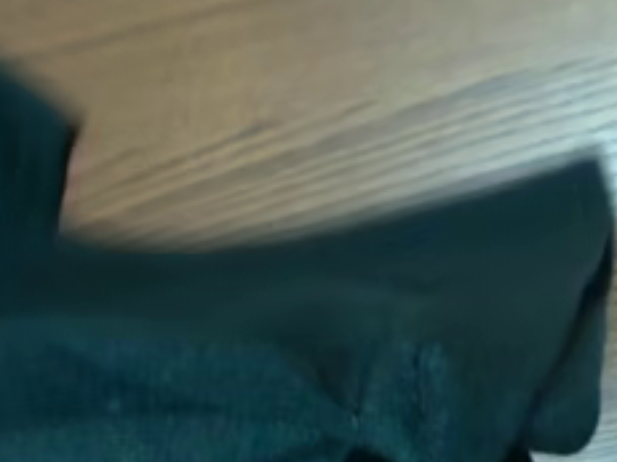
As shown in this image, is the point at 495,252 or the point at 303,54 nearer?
the point at 495,252

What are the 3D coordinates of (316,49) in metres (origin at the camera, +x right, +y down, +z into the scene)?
(0.006, -0.121, 0.572)

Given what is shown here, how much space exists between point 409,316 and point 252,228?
5.01 inches

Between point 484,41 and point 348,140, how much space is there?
4.20 inches

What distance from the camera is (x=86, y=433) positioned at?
0.526 m

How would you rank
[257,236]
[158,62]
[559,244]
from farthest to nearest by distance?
[158,62]
[257,236]
[559,244]

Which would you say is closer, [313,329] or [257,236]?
[313,329]

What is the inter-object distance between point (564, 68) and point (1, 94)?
418mm

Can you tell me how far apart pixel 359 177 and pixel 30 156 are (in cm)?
25.4

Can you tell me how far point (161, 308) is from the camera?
22.21 inches

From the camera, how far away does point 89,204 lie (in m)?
0.629

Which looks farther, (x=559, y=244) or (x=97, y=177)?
(x=97, y=177)

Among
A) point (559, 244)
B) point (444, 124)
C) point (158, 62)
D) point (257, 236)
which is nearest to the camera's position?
point (559, 244)

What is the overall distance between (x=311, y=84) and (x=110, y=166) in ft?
0.514

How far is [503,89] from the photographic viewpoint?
0.515 metres

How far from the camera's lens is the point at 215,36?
0.607 metres

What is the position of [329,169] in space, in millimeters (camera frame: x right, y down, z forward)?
(15, -40, 557)

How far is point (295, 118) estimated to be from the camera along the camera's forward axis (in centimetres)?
57.2

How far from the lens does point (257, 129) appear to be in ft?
1.912

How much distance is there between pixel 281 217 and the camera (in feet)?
1.859

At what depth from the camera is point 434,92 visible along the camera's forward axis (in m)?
0.534

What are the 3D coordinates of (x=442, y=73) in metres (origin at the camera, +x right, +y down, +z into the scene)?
(0.084, -0.099, 0.533)
